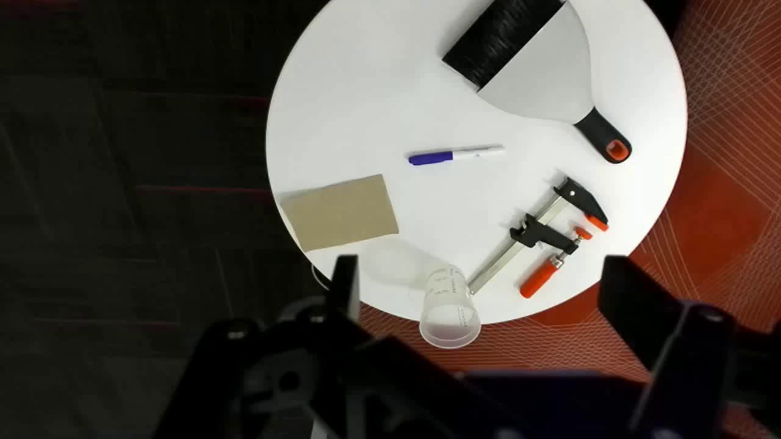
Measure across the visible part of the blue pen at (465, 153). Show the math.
Real span ~ 13.7 cm
Edge pixels: (409, 161), (504, 148)
Span in the image = sqrt((504 - 409)**2 + (161 - 148)**2) = 96 px
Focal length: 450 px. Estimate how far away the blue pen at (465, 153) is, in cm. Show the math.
Depth = focal length * real span / span in the image = 450 * 13.7 / 96 = 64.2 cm
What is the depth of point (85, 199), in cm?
147.2
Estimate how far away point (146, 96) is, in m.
1.292
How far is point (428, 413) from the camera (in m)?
0.076
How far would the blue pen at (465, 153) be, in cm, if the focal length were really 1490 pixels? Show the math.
Depth = focal length * real span / span in the image = 1490 * 13.7 / 96 = 212.6 cm
